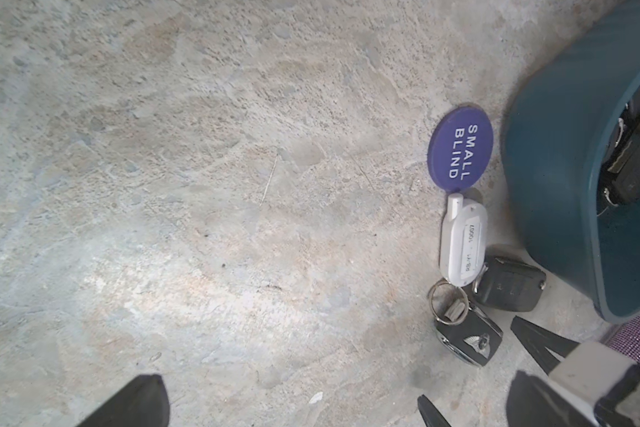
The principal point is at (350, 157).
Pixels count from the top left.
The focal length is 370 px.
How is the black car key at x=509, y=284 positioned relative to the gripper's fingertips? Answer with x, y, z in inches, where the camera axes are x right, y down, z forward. (4.6, 0.7, 6.3)
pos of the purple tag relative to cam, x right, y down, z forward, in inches (2.7, -0.7, 8.3)
